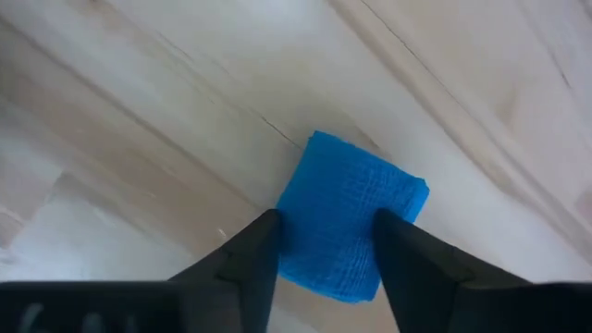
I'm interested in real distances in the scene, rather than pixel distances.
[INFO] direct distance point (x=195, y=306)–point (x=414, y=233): 6 centimetres.
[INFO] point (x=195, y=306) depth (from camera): 4 centimetres.
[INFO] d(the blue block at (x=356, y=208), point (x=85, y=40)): 11 centimetres.
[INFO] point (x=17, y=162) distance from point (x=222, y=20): 9 centimetres.
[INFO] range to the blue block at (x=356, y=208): 10 centimetres.
